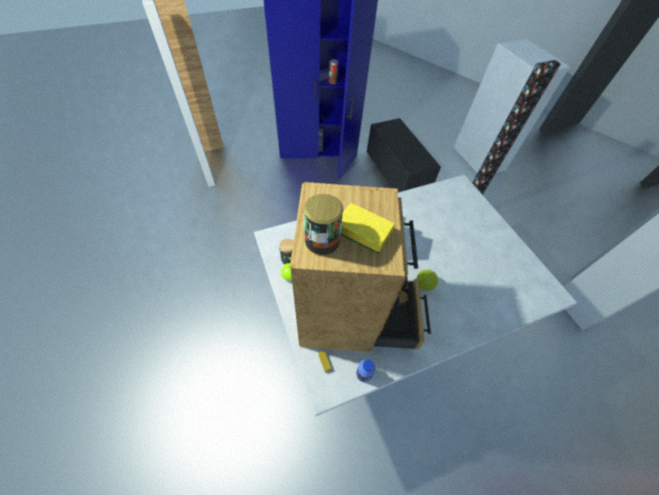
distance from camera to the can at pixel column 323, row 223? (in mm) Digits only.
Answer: 595
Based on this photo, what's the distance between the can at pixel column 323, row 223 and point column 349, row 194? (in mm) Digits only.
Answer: 216
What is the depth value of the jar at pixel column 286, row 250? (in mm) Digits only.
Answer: 1150
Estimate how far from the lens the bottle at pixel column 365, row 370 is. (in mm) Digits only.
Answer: 940
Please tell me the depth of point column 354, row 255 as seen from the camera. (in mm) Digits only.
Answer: 686
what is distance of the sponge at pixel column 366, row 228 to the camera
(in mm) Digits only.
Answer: 689
